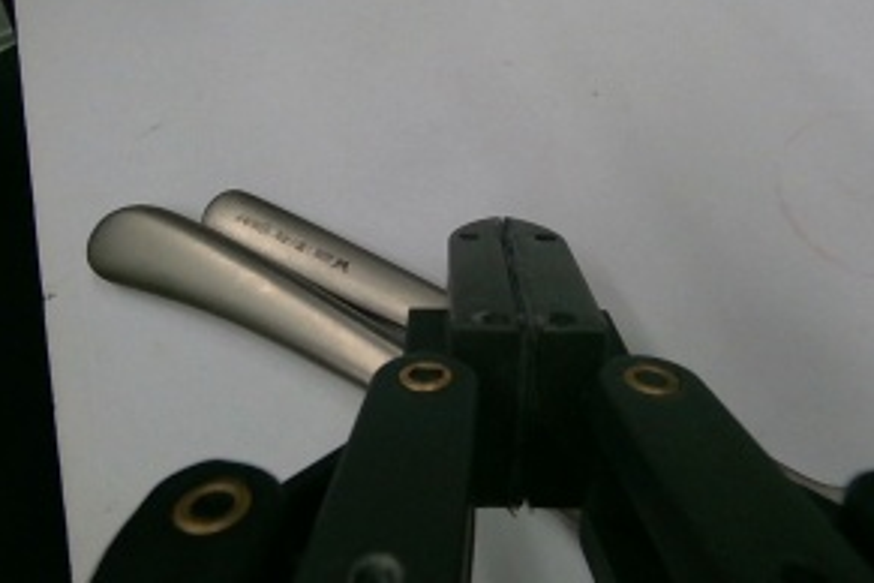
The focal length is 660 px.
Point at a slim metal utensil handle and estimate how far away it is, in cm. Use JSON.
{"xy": [154, 250], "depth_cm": 13.8}
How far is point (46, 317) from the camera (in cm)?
14.1
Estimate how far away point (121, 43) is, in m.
0.178
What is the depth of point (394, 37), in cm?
16.5
